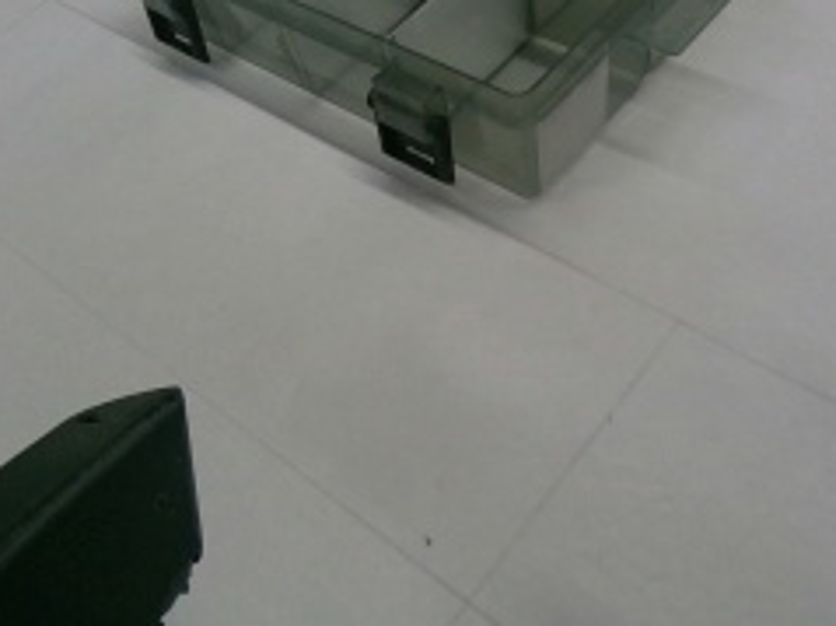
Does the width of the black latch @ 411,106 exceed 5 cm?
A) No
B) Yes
A) No
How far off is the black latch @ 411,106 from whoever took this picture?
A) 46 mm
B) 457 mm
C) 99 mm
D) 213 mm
D) 213 mm
